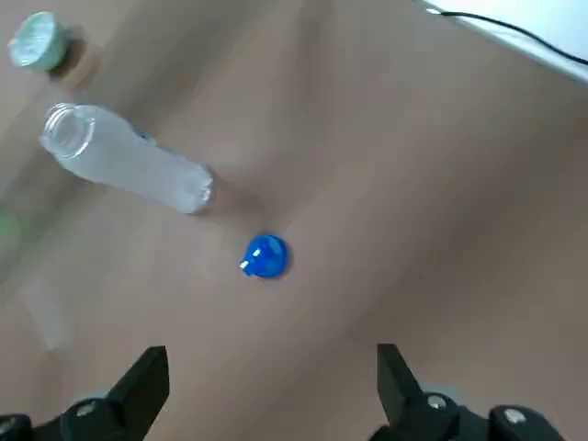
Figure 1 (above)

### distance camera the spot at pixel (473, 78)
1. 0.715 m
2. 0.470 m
2

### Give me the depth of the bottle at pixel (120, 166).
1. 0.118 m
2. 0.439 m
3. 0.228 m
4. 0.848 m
2

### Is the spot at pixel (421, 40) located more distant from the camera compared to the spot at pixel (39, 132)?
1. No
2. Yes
1

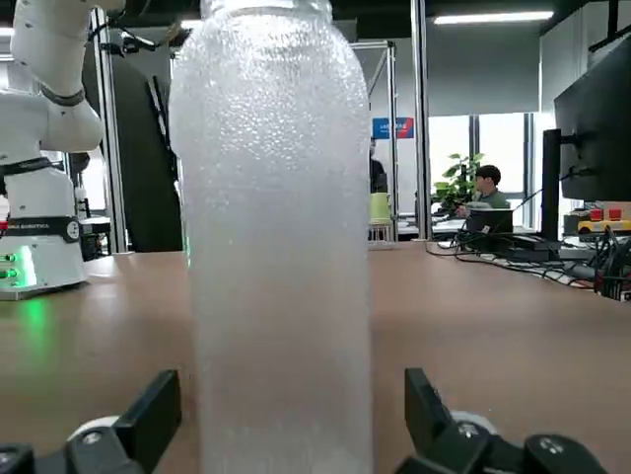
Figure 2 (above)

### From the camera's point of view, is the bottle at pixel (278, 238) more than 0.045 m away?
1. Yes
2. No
1

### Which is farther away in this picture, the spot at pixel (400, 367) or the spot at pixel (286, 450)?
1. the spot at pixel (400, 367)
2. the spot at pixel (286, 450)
1

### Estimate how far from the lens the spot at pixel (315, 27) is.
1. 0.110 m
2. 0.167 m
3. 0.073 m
1

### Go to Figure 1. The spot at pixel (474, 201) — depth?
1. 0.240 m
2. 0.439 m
2

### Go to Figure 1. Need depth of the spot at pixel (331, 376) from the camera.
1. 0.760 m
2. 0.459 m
2

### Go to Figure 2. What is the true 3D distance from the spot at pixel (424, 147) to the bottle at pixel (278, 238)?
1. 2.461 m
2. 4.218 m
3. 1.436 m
3

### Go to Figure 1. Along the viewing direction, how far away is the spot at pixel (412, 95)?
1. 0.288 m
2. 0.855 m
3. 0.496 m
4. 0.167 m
3

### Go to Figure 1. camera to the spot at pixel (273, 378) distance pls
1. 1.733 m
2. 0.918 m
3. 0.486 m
3

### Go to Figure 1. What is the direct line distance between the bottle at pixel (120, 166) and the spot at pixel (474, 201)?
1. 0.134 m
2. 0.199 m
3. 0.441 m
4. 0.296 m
3

